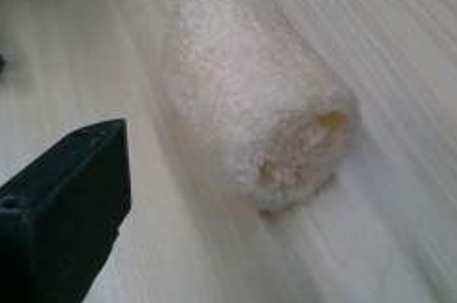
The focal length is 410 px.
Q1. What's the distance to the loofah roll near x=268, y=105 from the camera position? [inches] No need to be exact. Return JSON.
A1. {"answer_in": 6}

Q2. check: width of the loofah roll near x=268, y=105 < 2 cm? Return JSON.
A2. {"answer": false}

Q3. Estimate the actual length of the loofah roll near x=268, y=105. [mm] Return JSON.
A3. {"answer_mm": 97}

